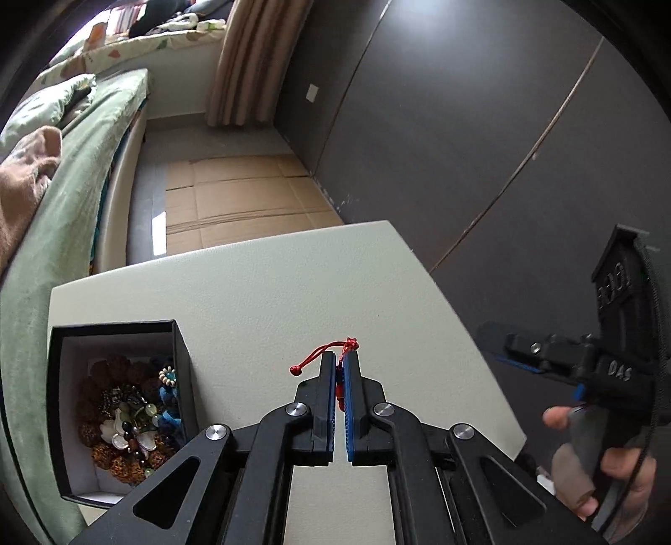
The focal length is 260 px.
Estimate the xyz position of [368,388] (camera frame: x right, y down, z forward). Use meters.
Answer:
(0.012, 0.037, 0.093)

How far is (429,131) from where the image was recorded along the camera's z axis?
23.44 inches

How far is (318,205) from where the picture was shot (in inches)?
41.47

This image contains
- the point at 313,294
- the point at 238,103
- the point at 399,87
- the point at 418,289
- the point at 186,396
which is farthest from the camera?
the point at 238,103

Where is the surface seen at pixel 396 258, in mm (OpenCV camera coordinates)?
(74, -41, 318)

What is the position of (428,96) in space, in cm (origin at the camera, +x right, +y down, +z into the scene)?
(26.0, -56.1, 55.0)

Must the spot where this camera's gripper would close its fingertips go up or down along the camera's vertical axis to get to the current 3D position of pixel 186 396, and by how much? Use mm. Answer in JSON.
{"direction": "down", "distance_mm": 31}

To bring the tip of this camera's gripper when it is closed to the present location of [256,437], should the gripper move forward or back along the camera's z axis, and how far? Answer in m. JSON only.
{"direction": "back", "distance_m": 0.065}

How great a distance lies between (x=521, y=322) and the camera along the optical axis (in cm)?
51.5

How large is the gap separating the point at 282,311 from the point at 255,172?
105.3 centimetres

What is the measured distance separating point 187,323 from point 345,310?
149 millimetres

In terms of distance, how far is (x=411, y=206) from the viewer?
0.733m

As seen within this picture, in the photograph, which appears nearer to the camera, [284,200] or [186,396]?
[186,396]

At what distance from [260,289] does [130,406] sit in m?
0.156

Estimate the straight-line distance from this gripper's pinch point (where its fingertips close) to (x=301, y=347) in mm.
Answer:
93

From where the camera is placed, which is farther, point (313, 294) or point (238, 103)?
point (238, 103)

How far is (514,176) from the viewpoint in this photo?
44.7 centimetres

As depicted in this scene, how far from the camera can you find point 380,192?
0.824m

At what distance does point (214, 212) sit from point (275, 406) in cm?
87.4

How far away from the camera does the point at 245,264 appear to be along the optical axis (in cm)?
24.3

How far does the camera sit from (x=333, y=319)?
9.55 inches

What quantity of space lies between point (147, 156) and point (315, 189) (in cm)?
91.0

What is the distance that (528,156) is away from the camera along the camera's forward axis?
39.7 cm

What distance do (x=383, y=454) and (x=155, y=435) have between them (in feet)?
0.474

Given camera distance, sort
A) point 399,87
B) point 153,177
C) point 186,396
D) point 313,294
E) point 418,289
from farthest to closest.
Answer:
1. point 153,177
2. point 399,87
3. point 418,289
4. point 313,294
5. point 186,396

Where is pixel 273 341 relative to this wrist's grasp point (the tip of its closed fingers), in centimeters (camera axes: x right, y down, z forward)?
(-5.4, 0.7, 8.0)

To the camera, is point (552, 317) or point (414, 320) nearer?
point (414, 320)
